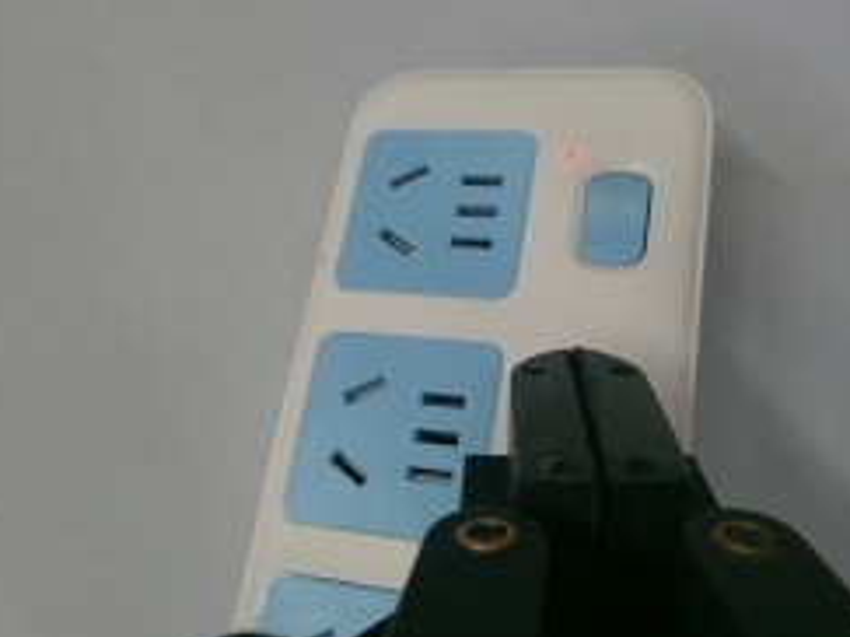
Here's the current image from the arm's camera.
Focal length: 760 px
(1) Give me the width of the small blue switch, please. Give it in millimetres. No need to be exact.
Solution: 11
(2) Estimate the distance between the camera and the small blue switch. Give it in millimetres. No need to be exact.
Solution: 133
